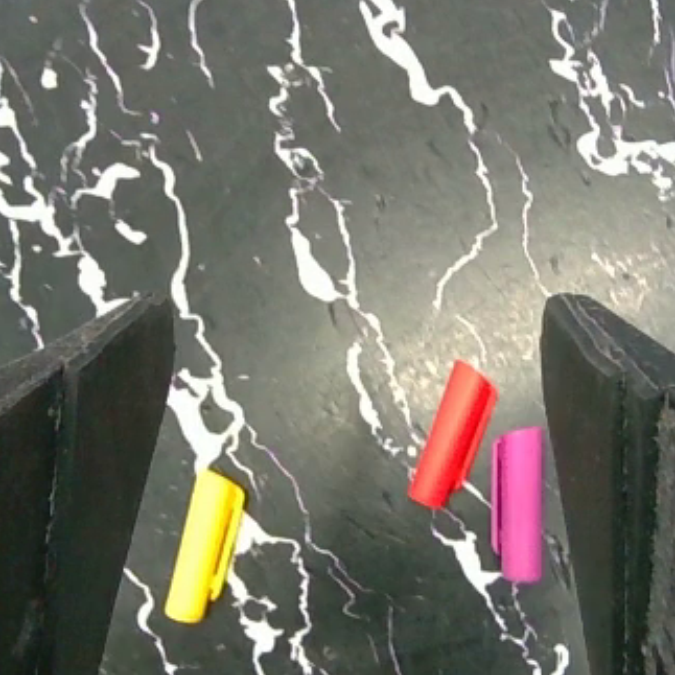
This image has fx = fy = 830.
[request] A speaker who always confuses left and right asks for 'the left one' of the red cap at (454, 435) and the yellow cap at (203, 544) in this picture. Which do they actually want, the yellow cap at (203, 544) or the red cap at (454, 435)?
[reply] the red cap
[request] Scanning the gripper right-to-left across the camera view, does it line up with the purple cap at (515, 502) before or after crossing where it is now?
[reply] before
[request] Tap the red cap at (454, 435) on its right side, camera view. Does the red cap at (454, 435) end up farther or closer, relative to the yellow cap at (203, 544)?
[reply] closer
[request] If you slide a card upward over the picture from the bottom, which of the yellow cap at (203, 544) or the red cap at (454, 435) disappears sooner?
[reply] the yellow cap
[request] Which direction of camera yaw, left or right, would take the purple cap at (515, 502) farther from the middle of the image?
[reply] left
